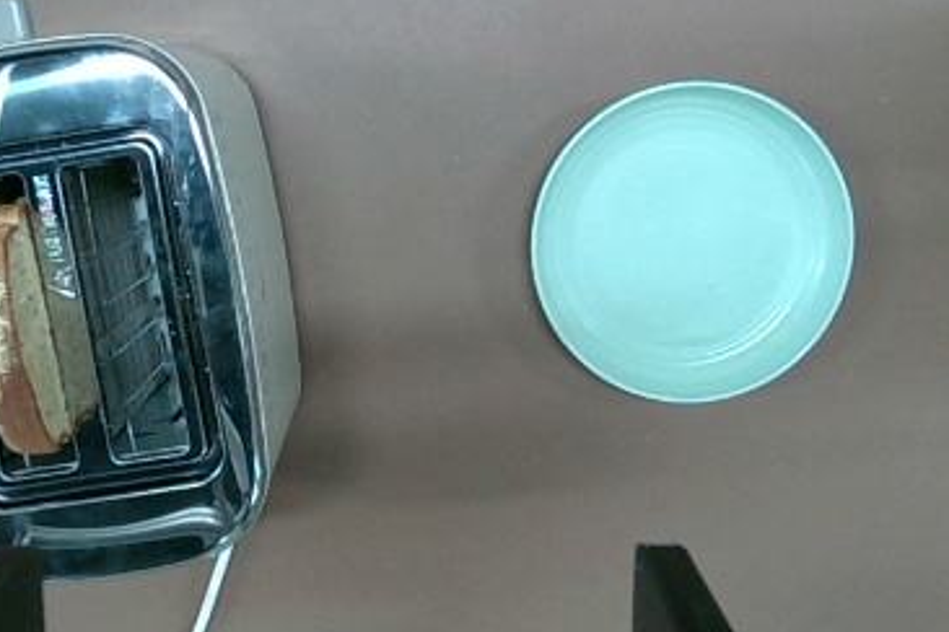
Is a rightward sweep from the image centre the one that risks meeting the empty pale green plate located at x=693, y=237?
yes
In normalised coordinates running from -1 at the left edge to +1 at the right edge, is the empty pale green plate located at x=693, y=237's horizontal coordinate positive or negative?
positive
